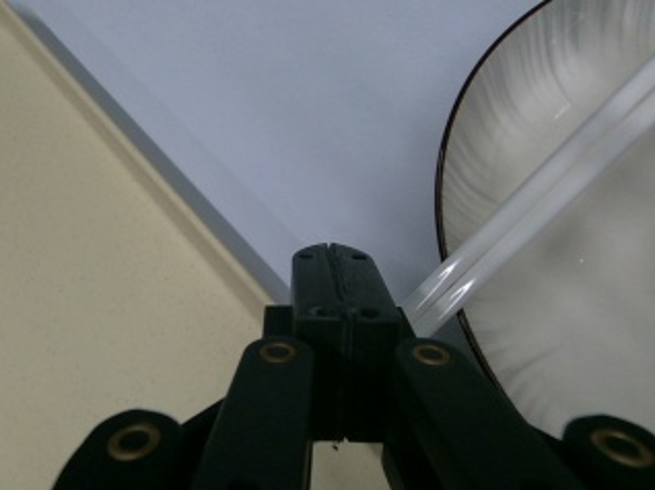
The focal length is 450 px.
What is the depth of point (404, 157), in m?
0.157
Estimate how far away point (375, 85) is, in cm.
16.8
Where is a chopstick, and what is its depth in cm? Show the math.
Pixel: (606, 128)
Edges: (554, 151), (586, 186)
Apparent size = sqrt((586 - 554)^2 + (186 - 151)^2) = 47 px
Physical size: about 1.4 cm
Distance = focal length * physical size / apparent size = 450 * 1.4 / 47 = 13.4 cm
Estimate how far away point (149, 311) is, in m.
0.148
